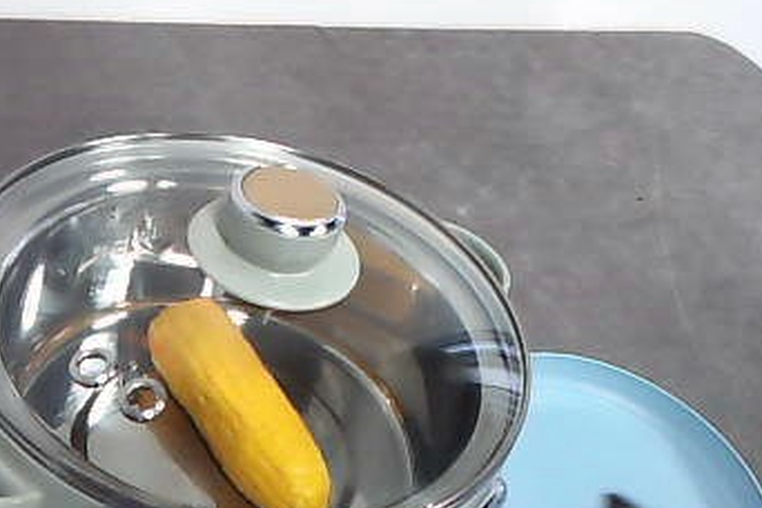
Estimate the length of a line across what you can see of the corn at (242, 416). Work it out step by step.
Real size ≈ 4.3 cm
Edge pixels: (204, 442), (282, 390)
Size in the image = √((282 − 204)² + (442 − 390)²) = 94 px
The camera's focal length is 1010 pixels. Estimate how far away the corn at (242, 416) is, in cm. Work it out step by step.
Depth = focal length × real size ÷ size in the image = 1010 × 4.3 ÷ 94 = 46.2 cm
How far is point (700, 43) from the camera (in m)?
1.169
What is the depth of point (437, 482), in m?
0.389
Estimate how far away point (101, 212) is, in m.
0.456
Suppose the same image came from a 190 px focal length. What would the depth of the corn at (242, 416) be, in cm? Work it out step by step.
Depth = focal length × real size ÷ size in the image = 190 × 4.3 ÷ 94 = 8.7 cm
